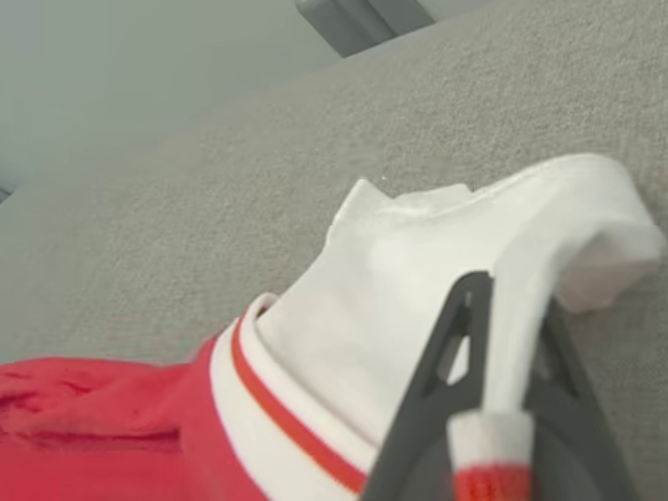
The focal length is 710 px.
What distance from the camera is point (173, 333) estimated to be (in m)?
0.27

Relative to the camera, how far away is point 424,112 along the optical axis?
9.43 inches

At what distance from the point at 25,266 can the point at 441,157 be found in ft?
0.92

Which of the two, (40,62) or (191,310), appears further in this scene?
(40,62)

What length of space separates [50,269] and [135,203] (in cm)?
6.2

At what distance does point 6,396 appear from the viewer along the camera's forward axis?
25.9 cm

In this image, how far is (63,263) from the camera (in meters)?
0.38

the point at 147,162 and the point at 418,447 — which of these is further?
the point at 147,162

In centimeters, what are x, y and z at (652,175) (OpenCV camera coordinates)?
(7.7, -1.8, 16.2)

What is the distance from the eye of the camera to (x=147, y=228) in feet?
1.09

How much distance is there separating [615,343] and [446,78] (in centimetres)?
12.7

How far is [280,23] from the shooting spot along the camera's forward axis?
72.5 cm

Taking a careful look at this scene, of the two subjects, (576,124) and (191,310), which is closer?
(576,124)

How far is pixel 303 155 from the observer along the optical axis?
27.7 centimetres

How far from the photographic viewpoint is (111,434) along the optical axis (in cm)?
23.3

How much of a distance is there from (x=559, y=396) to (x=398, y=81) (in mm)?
202

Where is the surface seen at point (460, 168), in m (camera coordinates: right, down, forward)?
(0.038, -0.025, 0.210)

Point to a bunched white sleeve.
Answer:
(446,280)
